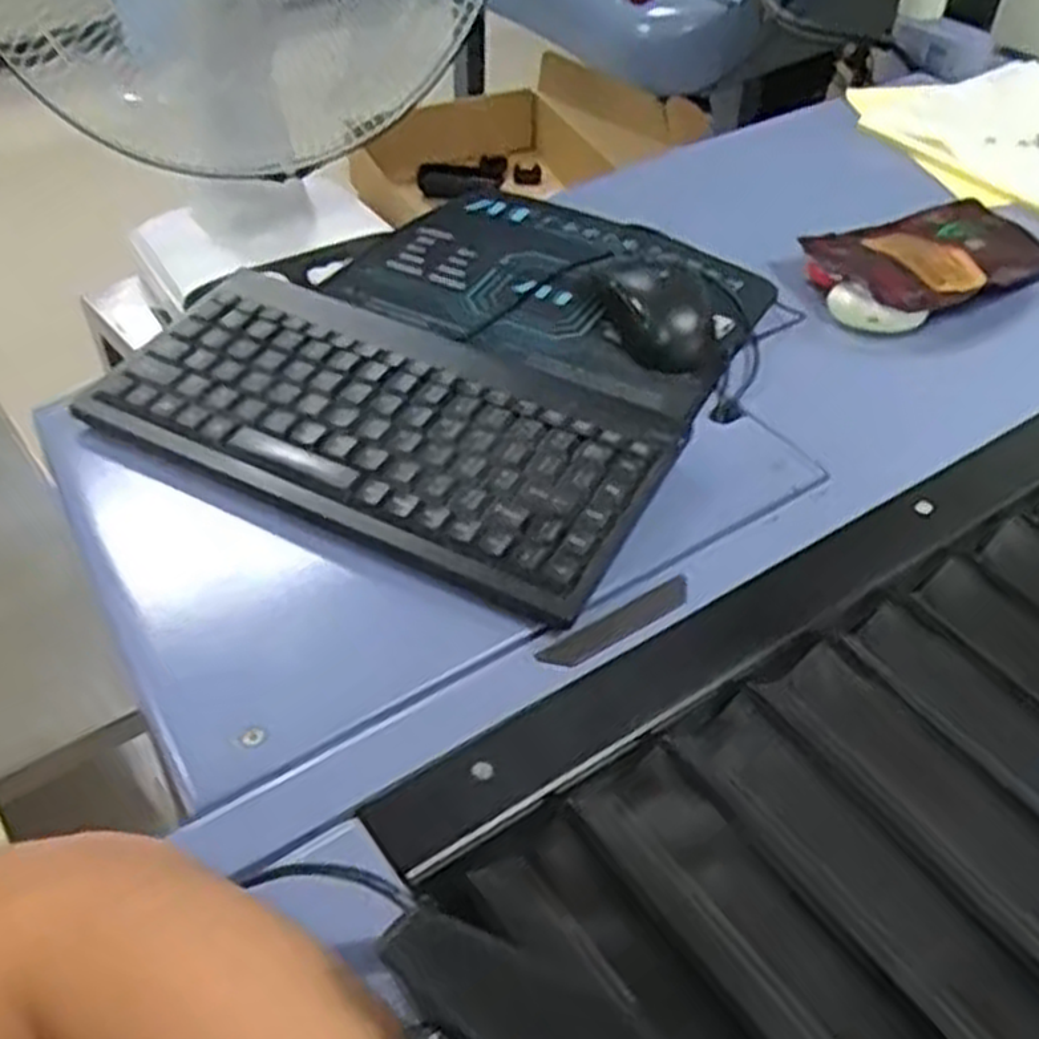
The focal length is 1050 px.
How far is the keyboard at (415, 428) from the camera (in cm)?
56.1
